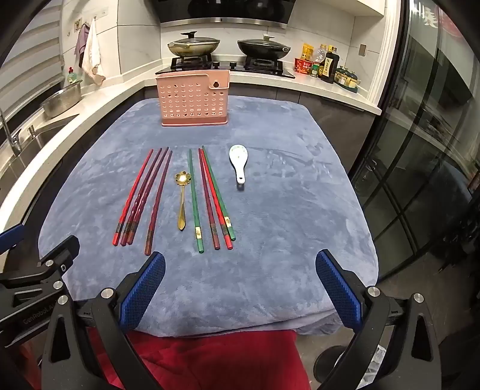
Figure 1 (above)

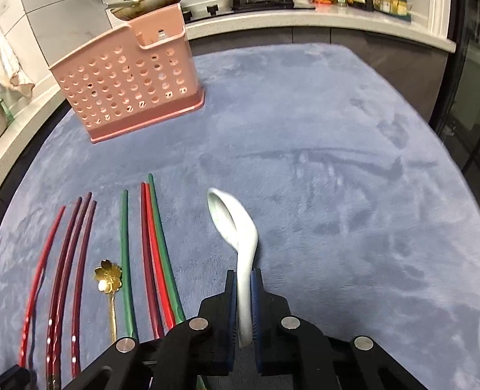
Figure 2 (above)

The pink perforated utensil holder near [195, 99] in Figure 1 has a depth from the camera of 40.8cm.
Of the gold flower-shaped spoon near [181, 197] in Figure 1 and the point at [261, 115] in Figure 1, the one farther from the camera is the point at [261, 115] in Figure 1.
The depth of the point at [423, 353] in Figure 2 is 9.2cm.
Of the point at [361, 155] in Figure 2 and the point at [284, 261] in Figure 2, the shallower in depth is the point at [284, 261] in Figure 2.
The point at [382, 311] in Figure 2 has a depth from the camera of 12.0cm.
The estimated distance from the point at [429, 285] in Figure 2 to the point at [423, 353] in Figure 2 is 5.1cm.
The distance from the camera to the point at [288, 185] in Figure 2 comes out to 19.6cm.
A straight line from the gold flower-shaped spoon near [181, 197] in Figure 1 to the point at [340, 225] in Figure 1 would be 27.9cm long.
